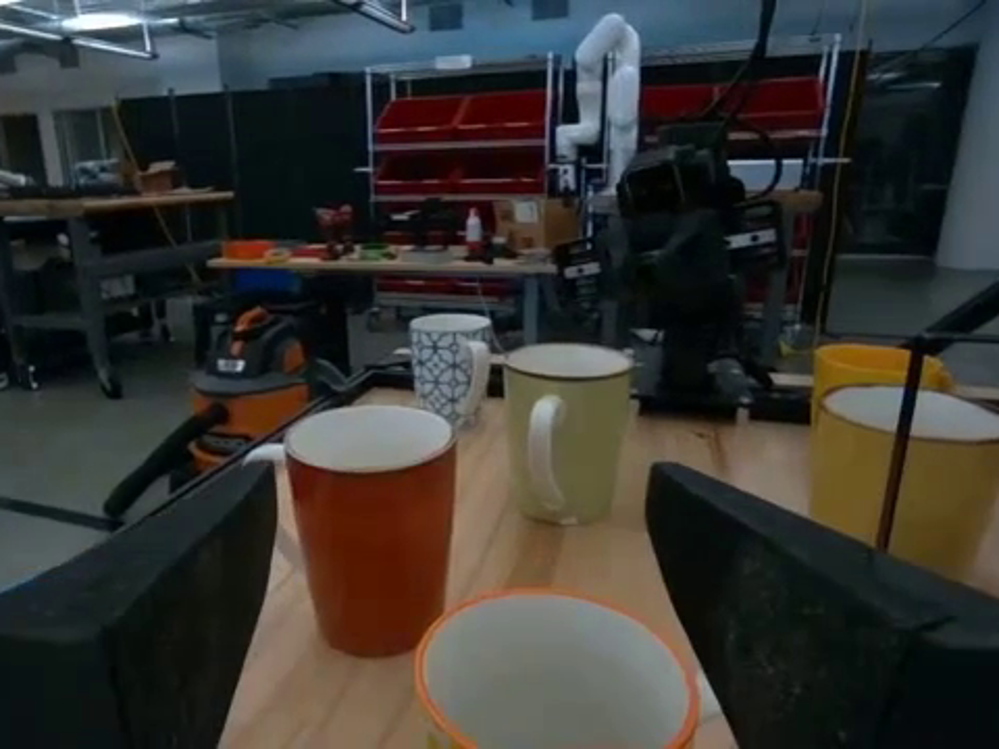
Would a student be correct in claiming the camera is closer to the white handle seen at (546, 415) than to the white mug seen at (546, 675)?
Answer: no
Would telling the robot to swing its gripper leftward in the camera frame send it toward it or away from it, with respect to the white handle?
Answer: away from it
